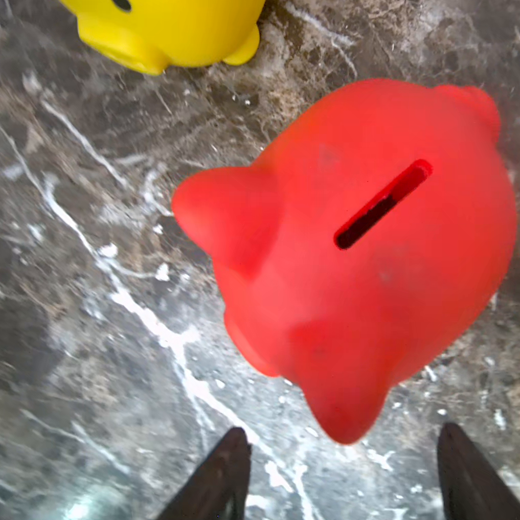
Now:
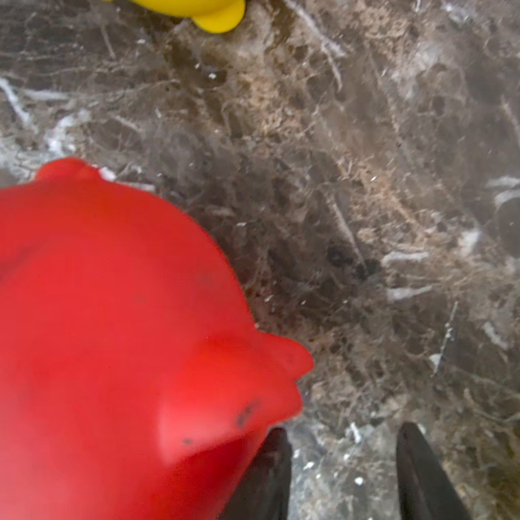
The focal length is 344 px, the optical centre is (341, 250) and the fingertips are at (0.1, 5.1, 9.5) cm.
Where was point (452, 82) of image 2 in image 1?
[461, 33]
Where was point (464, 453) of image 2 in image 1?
out of view
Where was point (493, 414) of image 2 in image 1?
out of view
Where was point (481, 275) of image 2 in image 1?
out of view
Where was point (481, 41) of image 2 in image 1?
out of view
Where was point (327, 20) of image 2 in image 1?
[331, 16]
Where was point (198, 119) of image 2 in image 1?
[245, 143]
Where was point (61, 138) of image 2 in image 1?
[151, 190]
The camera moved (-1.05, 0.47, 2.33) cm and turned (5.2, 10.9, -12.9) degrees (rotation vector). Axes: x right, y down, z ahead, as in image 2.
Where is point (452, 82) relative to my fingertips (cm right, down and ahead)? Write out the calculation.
Same point in image 1: (461, 33)
Lens distortion: small, but non-square pixels can throw off triangulation
Depth ≈ 18.8 cm
Right of the camera ≈ 6.1 cm
Down from the camera ≈ -8.6 cm
From the fingertips = (right, down, depth) − fingertips = (6.1, -8.6, 18.8) − (0.1, 5.1, 9.5) = (6.0, -13.7, 9.3) cm
Between the fingers? no
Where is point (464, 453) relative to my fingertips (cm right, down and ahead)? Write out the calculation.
Same point in image 1: out of view, so can't triangulate
Depth ≈ 16.5 cm
Right of the camera ≈ 5.9 cm
Down from the camera ≈ 9.1 cm
From the fingertips = (right, down, depth) − fingertips = (5.9, 9.1, 16.5) − (0.1, 5.1, 9.5) = (5.8, 4.0, 7.0) cm
Between the fingers? no
